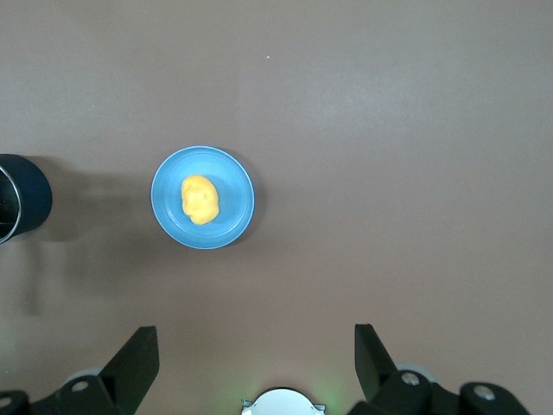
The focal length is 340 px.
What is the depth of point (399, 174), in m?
0.617
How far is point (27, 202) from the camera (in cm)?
59.9
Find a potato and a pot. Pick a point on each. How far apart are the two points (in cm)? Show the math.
Potato: pixel (200, 201), depth ≈ 59.6 cm
Pot: pixel (19, 203), depth ≈ 58.0 cm
Difference in the image plane ≈ 31.5 cm
Depth difference = 59.6 - 58.0 = 1.6 cm
Straight-line distance = √(difference in the image plane² + depth difference²) = √(31.5² + 1.6²) = 31.5 cm
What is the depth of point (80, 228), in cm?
68.1
